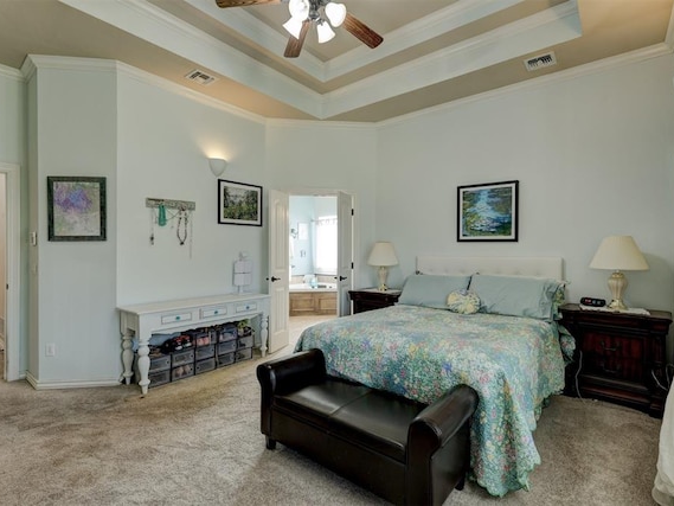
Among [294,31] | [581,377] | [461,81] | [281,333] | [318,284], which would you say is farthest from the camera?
[318,284]

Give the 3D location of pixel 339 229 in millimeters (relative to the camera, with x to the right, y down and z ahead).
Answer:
(35, -314, 4950)

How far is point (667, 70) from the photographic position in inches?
123

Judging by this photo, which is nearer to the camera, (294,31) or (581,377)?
(294,31)

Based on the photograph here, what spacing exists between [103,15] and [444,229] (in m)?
3.82

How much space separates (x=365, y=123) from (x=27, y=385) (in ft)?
15.5

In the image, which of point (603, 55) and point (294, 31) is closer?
point (294, 31)

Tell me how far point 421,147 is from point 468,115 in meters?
0.68

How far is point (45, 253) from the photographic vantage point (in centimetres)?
351

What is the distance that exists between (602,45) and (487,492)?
360cm

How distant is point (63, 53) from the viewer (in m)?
3.40

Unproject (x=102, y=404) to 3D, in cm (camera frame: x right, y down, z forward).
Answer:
(-195, 126, 315)

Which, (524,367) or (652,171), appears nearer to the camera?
(524,367)

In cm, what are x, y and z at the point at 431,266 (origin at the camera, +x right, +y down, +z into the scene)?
(117, 16, 455)

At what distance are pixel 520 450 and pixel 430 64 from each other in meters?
3.63

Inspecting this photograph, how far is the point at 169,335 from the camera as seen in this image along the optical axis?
3.91 meters

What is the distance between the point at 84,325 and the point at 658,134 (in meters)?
5.47

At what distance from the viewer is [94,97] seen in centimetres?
355

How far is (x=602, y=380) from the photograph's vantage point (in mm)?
3049

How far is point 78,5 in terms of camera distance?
9.09 feet

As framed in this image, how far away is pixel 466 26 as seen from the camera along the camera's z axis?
3.34m

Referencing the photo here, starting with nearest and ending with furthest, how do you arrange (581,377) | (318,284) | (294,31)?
1. (294,31)
2. (581,377)
3. (318,284)

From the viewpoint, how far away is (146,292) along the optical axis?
12.6 ft
